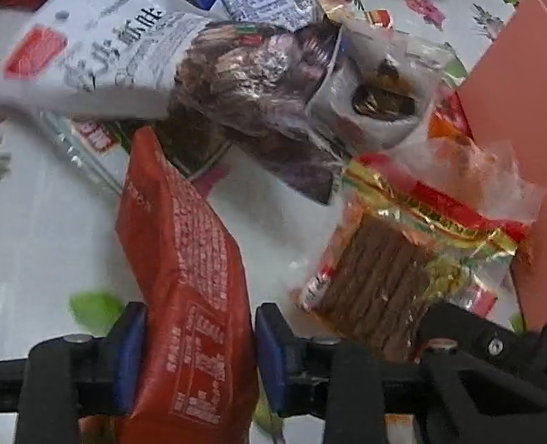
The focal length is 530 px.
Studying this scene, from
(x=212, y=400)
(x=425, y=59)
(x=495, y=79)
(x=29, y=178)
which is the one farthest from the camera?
(x=495, y=79)

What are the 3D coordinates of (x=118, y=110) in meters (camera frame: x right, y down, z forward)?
(-0.072, -0.052, 0.236)

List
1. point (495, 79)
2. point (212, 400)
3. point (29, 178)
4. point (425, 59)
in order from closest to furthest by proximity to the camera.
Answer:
point (212, 400)
point (29, 178)
point (425, 59)
point (495, 79)

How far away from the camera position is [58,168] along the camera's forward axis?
236 mm

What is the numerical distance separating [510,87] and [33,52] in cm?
32.9

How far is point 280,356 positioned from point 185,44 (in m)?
0.168

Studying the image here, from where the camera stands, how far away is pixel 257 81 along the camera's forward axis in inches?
8.83

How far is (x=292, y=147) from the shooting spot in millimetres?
230

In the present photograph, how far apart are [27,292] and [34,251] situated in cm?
2.0

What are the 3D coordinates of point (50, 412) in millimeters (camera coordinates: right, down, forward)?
(-34, 30, 72)

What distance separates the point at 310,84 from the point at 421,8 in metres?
0.328

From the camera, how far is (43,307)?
199 millimetres

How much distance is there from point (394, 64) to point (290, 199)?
0.362ft

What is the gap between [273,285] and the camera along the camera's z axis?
25.2 centimetres

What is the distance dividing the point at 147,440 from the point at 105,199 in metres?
0.152

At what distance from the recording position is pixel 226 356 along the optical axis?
132mm

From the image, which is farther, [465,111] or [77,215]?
[465,111]

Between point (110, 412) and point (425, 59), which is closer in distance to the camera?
point (110, 412)

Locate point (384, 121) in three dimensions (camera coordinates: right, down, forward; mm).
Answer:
(68, -59, 309)

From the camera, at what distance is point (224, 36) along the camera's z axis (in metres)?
0.234

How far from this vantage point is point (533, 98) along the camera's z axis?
33.7cm

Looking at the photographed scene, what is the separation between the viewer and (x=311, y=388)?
0.106 metres

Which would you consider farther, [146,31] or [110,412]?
[146,31]
